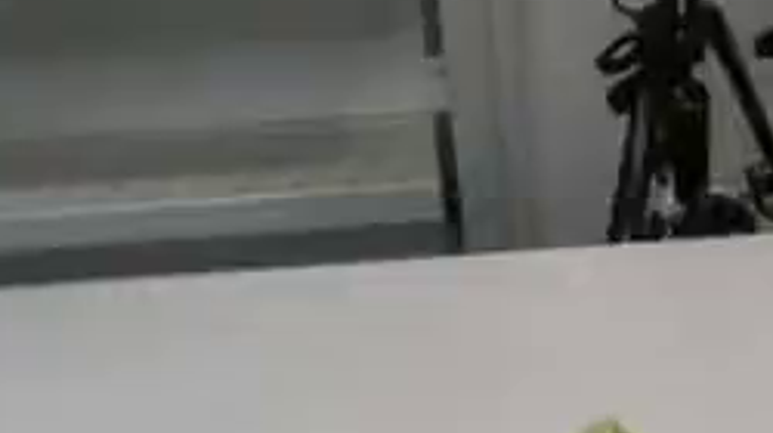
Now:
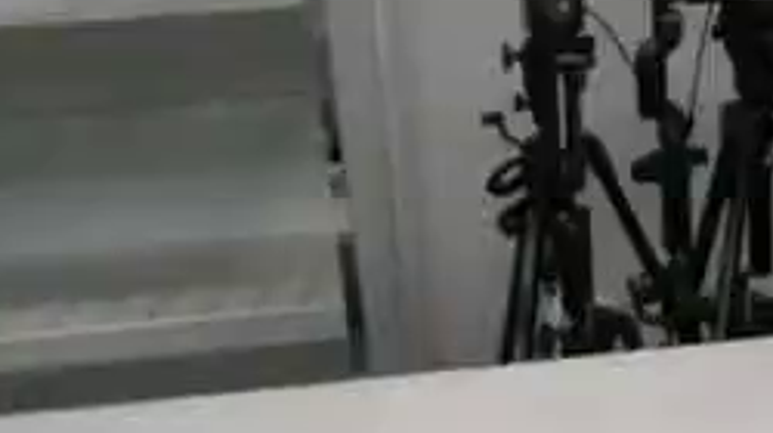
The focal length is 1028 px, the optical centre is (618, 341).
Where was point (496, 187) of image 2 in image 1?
[606, 63]
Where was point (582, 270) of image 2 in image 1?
[698, 152]
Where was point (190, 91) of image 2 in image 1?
out of view
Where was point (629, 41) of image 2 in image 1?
out of view
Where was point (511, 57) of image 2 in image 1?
out of view
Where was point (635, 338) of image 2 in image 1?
[753, 229]
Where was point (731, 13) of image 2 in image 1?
out of view
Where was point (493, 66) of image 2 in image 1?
out of view
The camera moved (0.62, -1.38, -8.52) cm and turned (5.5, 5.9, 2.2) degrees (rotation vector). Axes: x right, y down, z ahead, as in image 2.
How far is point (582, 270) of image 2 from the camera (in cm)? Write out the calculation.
Same point in image 1: (698, 152)
Lens distortion: small
Corrected for the turn = (698, 152) rotated by (-5.5, -5.9, -2.2) degrees = (586, 252)
Disparity in y = 252 − 270 = -18 px
Pixels from centre = 252 − 341 = -89 px
Depth = (focal length × move down − pixels from centre × move ahead) / disparity = (1028 × (-1.38) − (-89) × (-8.52)) / (-18) = (-1418.64 − 758.28) / (-18) = -2176.92 / (-18) = 120.9 cm
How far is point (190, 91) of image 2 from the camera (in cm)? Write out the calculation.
Same point in image 1: out of view, so can't triangulate
Estimated depth ≈ 142.8 cm
